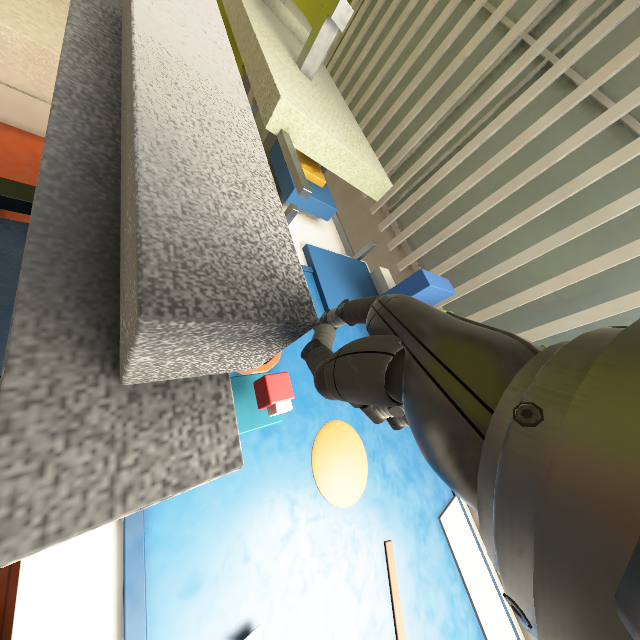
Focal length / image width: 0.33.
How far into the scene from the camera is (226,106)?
0.572 feet

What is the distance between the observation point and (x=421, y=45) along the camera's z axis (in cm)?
137.7

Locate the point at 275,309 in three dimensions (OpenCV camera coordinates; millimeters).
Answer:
(-21, -5, 113)

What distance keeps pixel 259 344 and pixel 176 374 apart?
0.052 metres

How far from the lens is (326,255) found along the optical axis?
0.845 metres

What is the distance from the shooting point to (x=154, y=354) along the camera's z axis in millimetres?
103

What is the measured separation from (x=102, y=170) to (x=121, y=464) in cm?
20.3

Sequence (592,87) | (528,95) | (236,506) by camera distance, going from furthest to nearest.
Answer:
(528,95), (592,87), (236,506)

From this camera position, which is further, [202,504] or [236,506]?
[236,506]

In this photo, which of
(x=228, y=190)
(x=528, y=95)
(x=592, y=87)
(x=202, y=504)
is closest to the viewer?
(x=228, y=190)

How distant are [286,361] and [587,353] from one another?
0.535m

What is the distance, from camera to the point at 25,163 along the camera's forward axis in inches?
42.90

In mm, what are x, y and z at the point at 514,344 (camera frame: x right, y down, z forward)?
(46, 6, 57)

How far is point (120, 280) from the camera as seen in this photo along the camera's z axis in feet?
0.482

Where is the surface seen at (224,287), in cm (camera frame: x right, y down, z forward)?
(-4.1, -1.4, 10.1)

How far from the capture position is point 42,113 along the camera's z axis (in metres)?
1.117

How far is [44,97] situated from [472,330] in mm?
1943

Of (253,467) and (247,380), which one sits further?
(253,467)

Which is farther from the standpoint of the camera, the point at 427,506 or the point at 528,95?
the point at 528,95

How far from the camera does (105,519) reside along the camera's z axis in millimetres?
104

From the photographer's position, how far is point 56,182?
153mm

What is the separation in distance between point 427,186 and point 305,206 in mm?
844

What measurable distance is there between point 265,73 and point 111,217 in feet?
2.791
